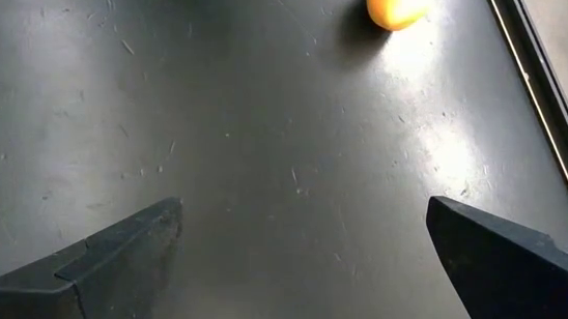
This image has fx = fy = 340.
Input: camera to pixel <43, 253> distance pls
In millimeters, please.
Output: 181
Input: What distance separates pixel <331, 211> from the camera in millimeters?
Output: 254
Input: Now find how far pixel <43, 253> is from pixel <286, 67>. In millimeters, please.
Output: 203
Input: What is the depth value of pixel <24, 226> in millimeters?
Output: 180
